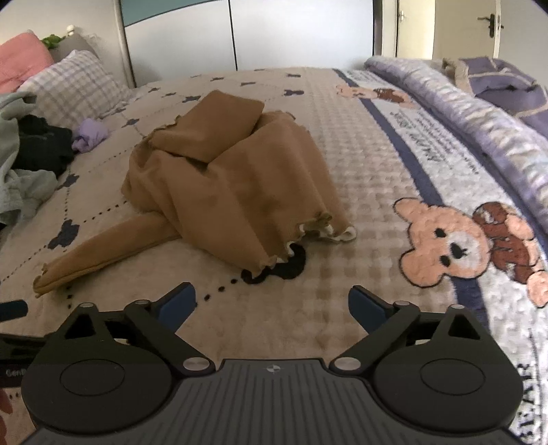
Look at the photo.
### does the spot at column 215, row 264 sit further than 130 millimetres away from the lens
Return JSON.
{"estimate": true}

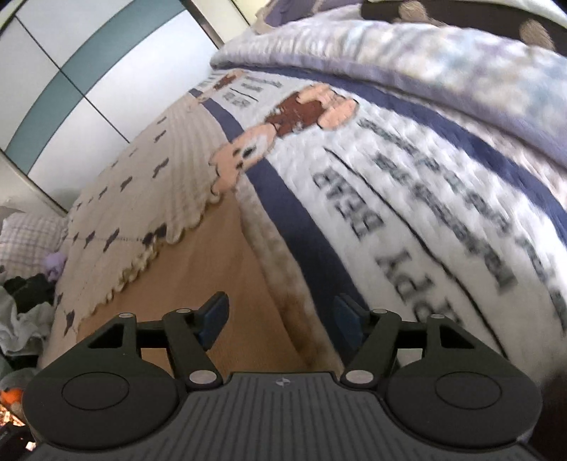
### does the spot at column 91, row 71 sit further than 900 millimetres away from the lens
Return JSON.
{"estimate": true}

